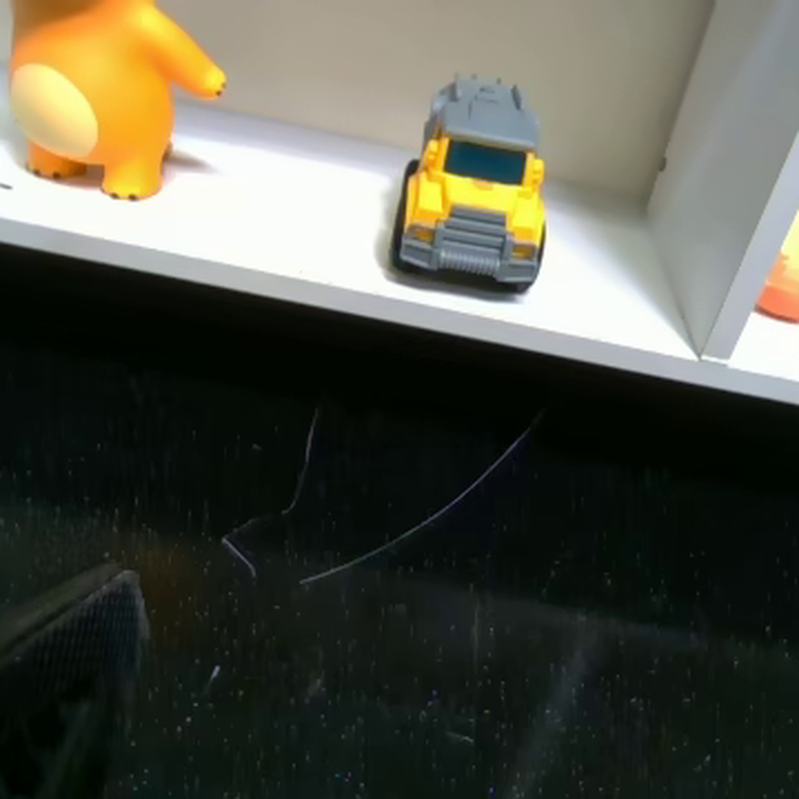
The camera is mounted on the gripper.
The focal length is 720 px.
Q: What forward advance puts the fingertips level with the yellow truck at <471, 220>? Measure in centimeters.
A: Around 21.8 centimeters
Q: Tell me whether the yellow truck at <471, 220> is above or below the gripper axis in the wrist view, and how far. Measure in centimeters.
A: Up 1.1 centimeters
